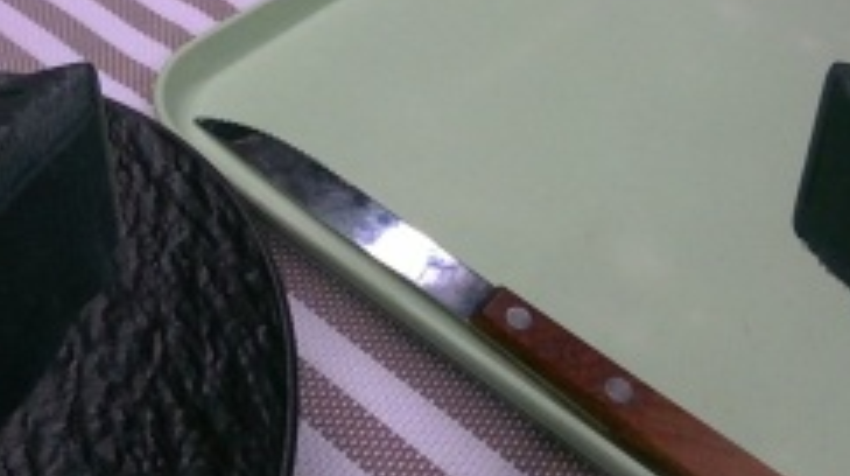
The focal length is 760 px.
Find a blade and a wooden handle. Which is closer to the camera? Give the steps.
Blade: pixel (334, 201), depth ≈ 21.5 cm
Wooden handle: pixel (715, 470), depth ≈ 15.9 cm
Compare the depths: 15.9 < 21.5
Answer: wooden handle
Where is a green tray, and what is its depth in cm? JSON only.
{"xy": [547, 64], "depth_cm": 27.2}
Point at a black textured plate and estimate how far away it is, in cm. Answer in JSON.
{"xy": [141, 456], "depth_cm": 15.2}
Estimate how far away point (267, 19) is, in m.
0.268
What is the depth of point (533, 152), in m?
0.239
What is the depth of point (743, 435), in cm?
17.5
